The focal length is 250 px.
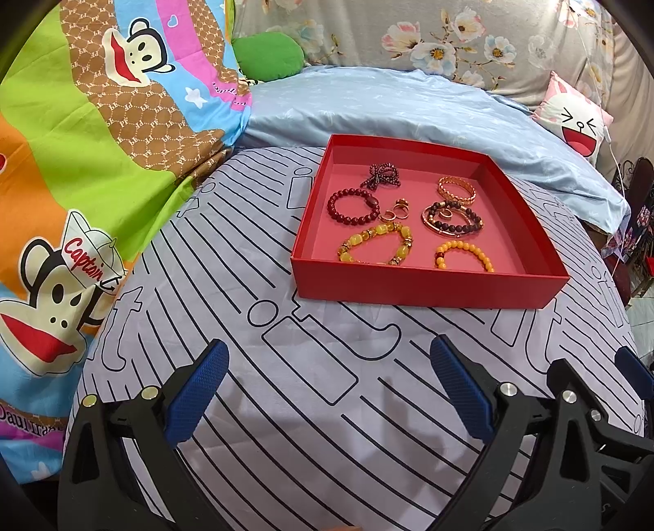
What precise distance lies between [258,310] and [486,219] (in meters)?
0.28

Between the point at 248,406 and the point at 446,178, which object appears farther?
the point at 446,178

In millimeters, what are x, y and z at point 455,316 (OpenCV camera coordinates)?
(107, 43, 187)

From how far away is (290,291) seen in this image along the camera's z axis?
0.693 feet

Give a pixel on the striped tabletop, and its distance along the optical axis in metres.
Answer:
(327,409), 0.148 metres

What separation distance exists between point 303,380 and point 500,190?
1.063 ft

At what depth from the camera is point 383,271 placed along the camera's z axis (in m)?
0.16

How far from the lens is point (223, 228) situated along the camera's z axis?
0.871ft

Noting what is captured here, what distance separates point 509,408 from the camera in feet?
0.17

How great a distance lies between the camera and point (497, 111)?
2.044 ft

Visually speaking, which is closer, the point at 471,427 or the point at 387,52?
the point at 471,427

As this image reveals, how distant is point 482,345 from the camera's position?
16.9 cm

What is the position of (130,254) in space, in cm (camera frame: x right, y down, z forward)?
(-28.1, -1.5, 27.7)

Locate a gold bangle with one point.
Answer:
(457, 189)

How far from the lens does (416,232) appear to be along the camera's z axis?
0.25 meters

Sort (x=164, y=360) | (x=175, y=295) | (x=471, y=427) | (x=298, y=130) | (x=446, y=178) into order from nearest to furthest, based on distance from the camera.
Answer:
1. (x=471, y=427)
2. (x=164, y=360)
3. (x=175, y=295)
4. (x=446, y=178)
5. (x=298, y=130)

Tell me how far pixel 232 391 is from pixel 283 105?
55.4cm

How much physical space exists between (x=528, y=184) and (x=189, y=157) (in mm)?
599

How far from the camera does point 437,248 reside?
0.771 ft

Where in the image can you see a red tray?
[429, 286]
